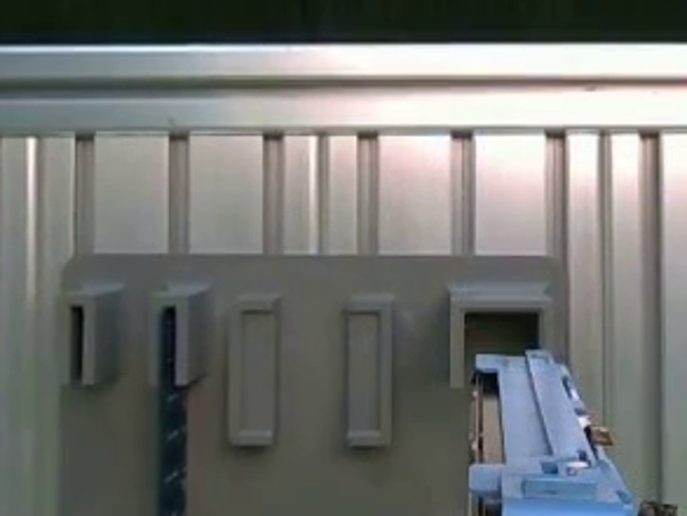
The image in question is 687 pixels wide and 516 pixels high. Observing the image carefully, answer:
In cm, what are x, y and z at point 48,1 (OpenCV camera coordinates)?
(-38.0, -33.5, 124.7)

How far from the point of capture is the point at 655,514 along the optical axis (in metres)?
0.155

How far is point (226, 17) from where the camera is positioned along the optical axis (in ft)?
3.978

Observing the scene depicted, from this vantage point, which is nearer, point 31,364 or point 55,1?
point 31,364

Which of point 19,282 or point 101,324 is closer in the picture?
point 101,324

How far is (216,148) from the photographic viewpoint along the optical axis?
40.0cm

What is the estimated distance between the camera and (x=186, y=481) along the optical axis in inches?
15.71

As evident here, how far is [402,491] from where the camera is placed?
387 mm

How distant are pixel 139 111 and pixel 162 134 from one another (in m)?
0.014

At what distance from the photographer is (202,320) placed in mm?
389

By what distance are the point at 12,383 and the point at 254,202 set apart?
125 mm

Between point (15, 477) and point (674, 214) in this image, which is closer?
point (674, 214)

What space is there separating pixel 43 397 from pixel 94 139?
0.359 feet

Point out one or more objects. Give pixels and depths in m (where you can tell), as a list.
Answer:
- disk (540, 460)
- fixture plate (303, 474): 0.392 m

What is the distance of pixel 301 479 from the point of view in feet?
1.287

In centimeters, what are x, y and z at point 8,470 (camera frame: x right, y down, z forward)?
(-13.7, 8.7, 41.7)

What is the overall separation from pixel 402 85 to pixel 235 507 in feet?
0.611

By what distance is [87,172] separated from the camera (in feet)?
1.342
